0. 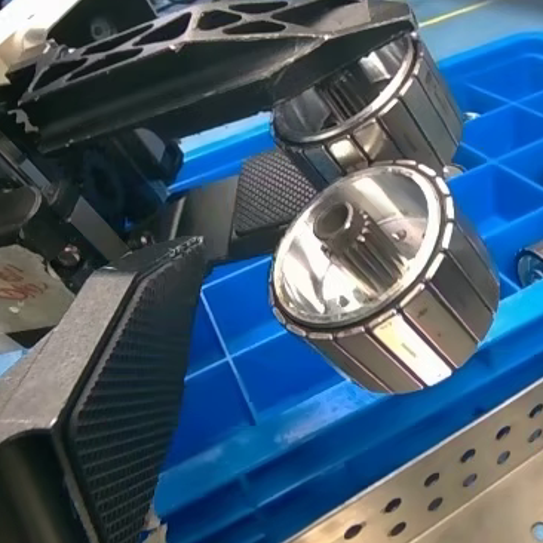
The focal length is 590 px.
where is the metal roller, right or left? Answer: Right.
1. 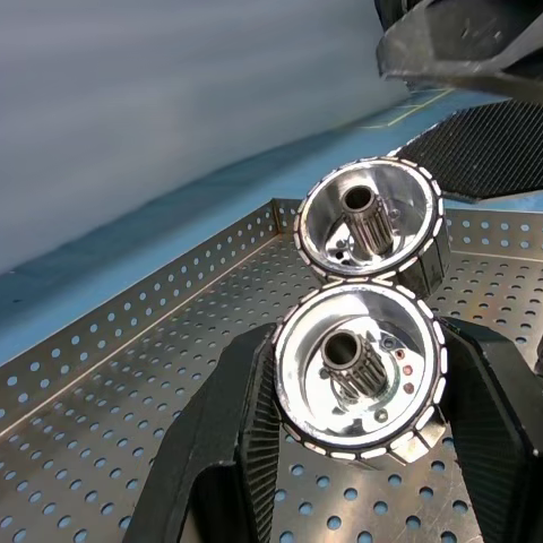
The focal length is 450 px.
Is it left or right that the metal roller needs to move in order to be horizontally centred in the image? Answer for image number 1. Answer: Left.
